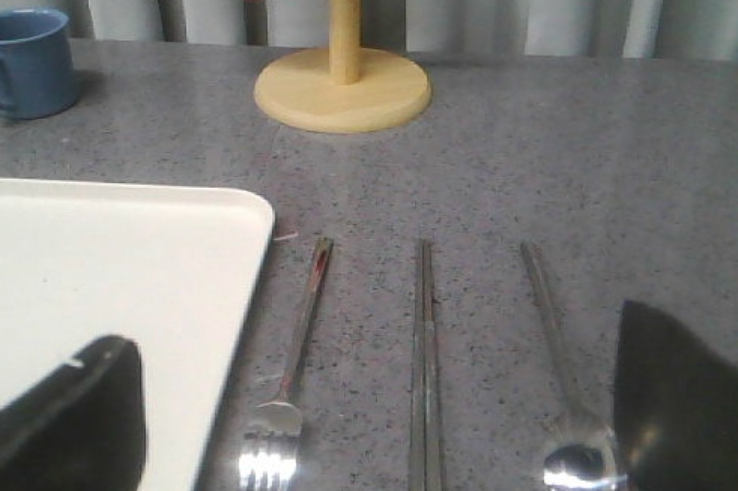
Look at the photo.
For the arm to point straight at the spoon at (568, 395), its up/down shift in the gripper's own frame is 15 cm down.
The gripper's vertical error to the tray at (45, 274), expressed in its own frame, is 13 cm down.
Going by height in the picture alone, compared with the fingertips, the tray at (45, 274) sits higher.
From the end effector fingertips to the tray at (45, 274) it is 36 cm.
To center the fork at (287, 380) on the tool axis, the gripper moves 4 cm left and 15 cm down.
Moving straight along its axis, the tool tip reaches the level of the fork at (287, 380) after 20 cm.
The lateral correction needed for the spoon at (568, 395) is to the right.
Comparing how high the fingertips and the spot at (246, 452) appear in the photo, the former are higher.
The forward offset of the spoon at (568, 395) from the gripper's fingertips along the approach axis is 19 cm.
